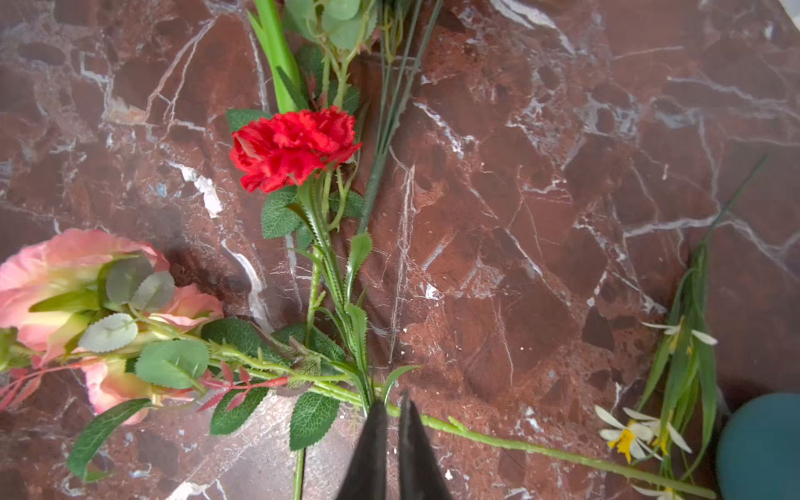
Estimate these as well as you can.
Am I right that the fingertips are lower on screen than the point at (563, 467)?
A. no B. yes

A

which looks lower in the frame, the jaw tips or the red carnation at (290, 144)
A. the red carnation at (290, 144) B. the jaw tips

B

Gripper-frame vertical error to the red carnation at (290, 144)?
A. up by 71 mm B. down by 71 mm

A

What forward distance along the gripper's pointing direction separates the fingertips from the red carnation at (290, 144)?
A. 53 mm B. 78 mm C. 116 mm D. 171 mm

B

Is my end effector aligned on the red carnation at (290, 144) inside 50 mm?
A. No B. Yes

A

